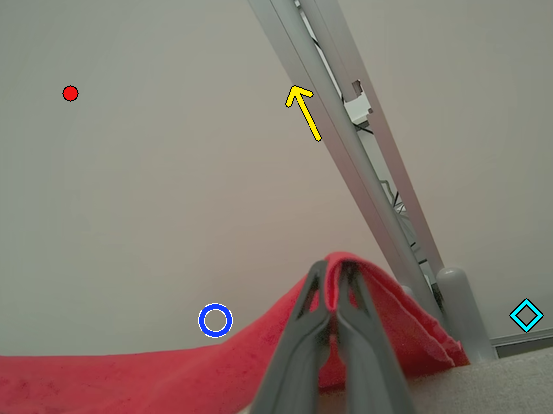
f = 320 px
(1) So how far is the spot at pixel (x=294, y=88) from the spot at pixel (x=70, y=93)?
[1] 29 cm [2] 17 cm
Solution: [1]
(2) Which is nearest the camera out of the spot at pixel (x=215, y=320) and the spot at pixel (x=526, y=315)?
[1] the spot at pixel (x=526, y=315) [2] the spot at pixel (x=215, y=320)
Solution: [1]
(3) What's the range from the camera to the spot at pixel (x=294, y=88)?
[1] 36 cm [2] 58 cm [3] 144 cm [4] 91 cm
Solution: [1]
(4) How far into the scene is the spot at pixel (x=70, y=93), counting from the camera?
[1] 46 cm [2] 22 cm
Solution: [1]
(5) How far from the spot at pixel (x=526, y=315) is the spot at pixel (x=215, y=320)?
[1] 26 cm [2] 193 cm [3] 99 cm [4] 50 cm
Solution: [4]
